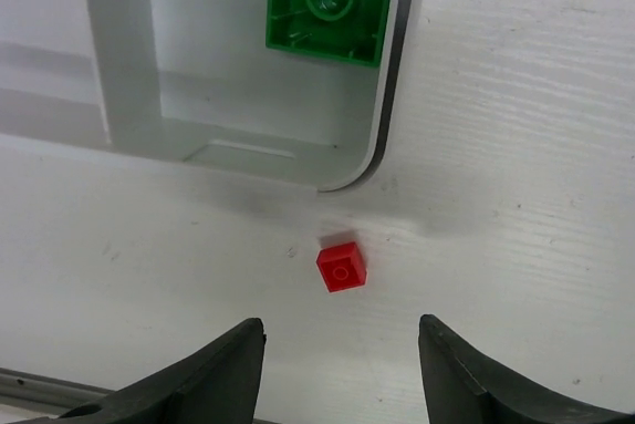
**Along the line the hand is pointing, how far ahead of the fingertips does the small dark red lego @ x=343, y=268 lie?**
Around 1.3 inches forward.

